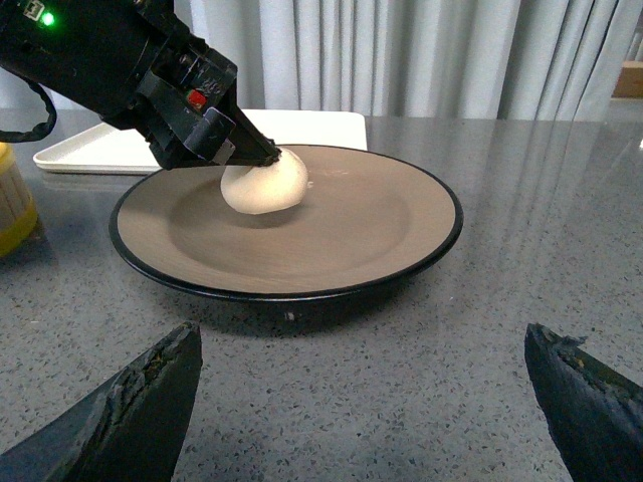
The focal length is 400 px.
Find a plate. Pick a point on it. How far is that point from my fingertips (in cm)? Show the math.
Where the fingertips would meet: at (353, 335), depth: about 10.0 cm
Plate: at (376, 218), depth: about 29.8 cm
Ahead = object depth - fingertip depth = 29.8 - 10.0 = 19.8 cm
Right of the fingertips: about 3.2 cm
Down from the fingertips: about -4.3 cm
Total distance = sqrt(ahead^2 + right^2 + down^2) = sqrt(19.8^2 + 3.2^2 + (-4.3)^2) = 20.5 cm
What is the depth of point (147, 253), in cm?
21.6
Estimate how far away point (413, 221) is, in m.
0.265
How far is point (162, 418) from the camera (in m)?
0.080
